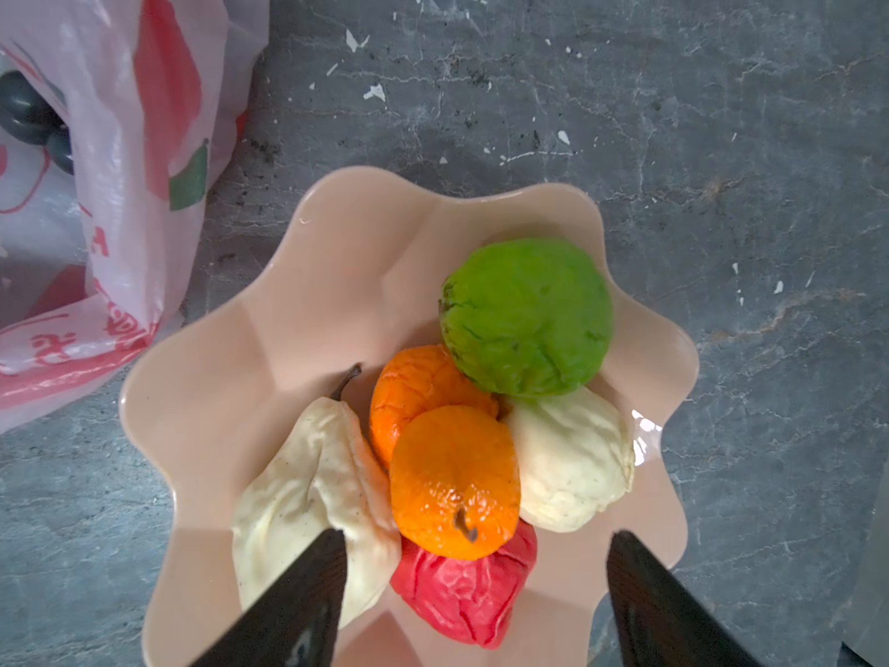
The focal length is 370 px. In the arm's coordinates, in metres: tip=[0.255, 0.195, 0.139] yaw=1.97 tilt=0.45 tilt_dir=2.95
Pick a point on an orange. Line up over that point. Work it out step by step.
Orange: pixel (456, 484)
Where the gripper would land: (446, 475)
Gap right in the picture ~ 0.002 m
Gap up in the picture ~ -0.002 m
Picture right, in the arm's axes = (cos(yaw), sin(yaw)) = (cos(1.97), sin(1.97)) = (-0.389, 0.921)
Picture up, in the arm's axes = (-sin(yaw), cos(yaw)) = (-0.921, -0.389)
Move = gap right * picture right + gap up * picture up = 0.002 * (-0.389, 0.921) + (-0.002) * (-0.921, -0.389) = (0.001, 0.003) m
Goal = tip + move = (0.255, 0.195) + (0.001, 0.003) = (0.256, 0.198) m
Distance to move = sqrt(0.001**2 + 0.003**2) = 0.003 m
Lined up to begin with (within 0.02 m)? 0.003 < 0.02, so yes
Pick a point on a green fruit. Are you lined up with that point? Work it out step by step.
Green fruit: pixel (527, 313)
Where the gripper would land: (446, 475)
Gap right in the picture ~ 0.029 m
Gap up in the picture ~ 0.053 m
Picture right, in the arm's axes = (cos(yaw), sin(yaw)) = (cos(1.97), sin(1.97)) = (-0.389, 0.921)
Picture up, in the arm's axes = (-sin(yaw), cos(yaw)) = (-0.921, -0.389)
Move = gap right * picture right + gap up * picture up = 0.029 * (-0.389, 0.921) + 0.053 * (-0.921, -0.389) = (-0.060, 0.006) m
Goal = tip + move = (0.255, 0.195) + (-0.060, 0.006) = (0.195, 0.201) m
Distance to move = sqrt((-0.060)**2 + 0.006**2) = 0.060 m
Lined up (within 0.02 m)? 0.060 >= 0.02, so no
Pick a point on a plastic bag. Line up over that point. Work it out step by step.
Plastic bag: pixel (119, 243)
Where the gripper would land: (446, 475)
Gap right in the picture ~ -0.094 m
Gap up in the picture ~ 0.073 m
Picture right, in the arm's axes = (cos(yaw), sin(yaw)) = (cos(1.97), sin(1.97)) = (-0.389, 0.921)
Picture up, in the arm's axes = (-sin(yaw), cos(yaw)) = (-0.921, -0.389)
Move = gap right * picture right + gap up * picture up = -0.094 * (-0.389, 0.921) + 0.073 * (-0.921, -0.389) = (-0.031, -0.115) m
Goal = tip + move = (0.255, 0.195) + (-0.031, -0.115) = (0.224, 0.080) m
Distance to move = sqrt((-0.031)**2 + (-0.115)**2) = 0.119 m
Lined up to begin with (within 0.02 m)? 0.119 >= 0.02, so no
